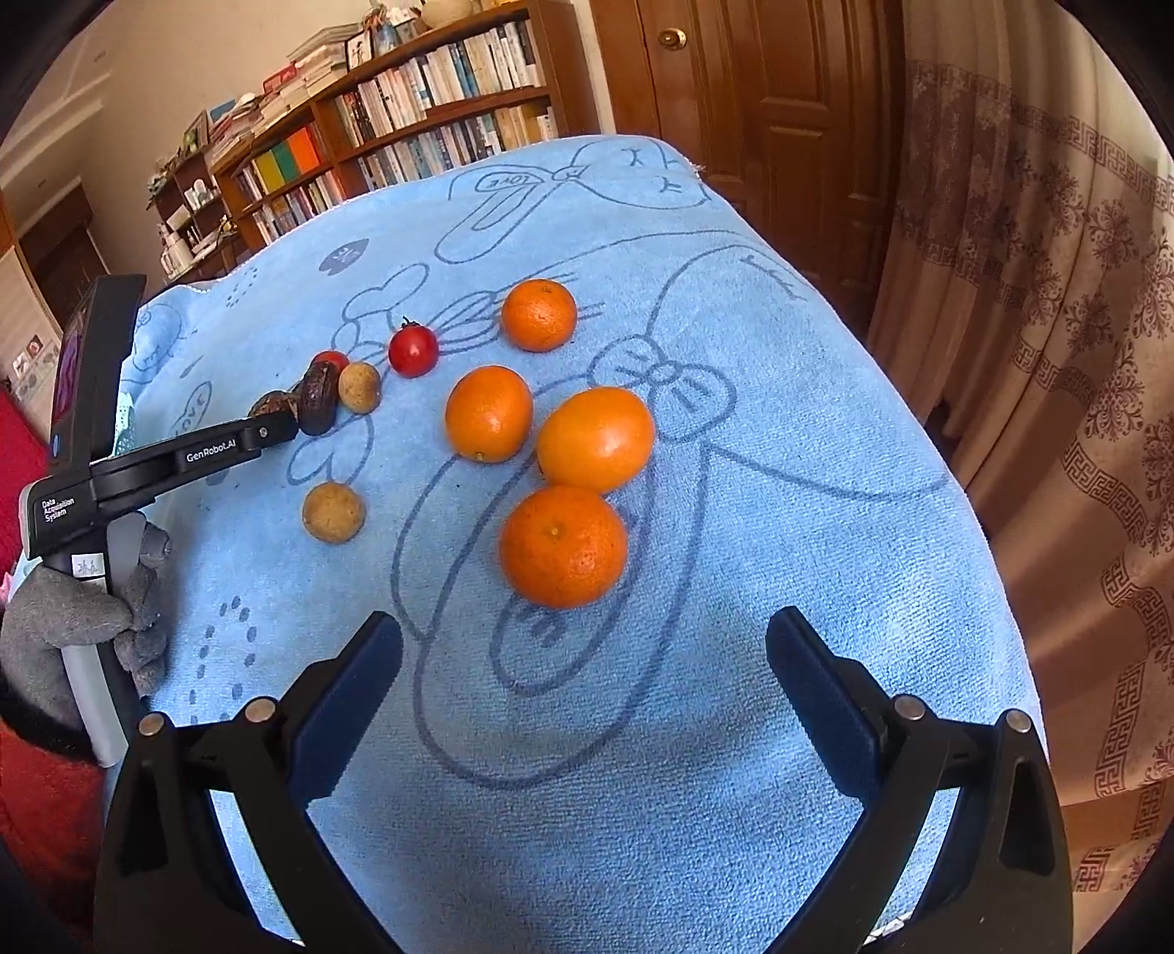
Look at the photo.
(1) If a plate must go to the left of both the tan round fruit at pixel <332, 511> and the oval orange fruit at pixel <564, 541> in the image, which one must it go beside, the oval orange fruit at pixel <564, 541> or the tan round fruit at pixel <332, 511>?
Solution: The tan round fruit
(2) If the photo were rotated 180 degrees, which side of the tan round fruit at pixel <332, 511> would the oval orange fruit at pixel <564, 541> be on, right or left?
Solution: Left
